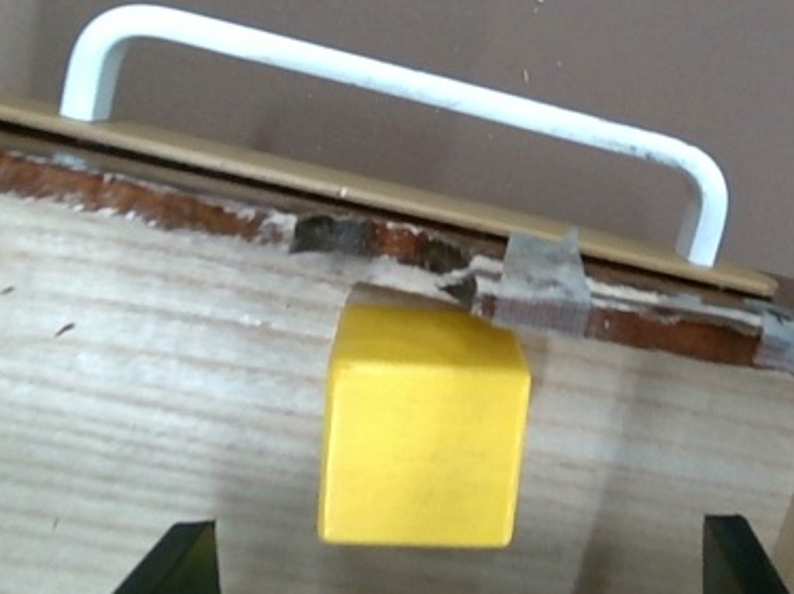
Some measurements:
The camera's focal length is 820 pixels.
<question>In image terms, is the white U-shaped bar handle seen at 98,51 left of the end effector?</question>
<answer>yes</answer>
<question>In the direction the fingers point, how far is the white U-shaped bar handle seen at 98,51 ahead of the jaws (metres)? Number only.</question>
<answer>0.038</answer>
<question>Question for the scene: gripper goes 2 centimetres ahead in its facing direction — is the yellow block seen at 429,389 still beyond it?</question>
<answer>yes</answer>
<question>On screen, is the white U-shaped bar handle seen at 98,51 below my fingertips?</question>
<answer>no</answer>
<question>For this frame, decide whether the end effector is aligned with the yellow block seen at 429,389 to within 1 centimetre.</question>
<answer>no</answer>
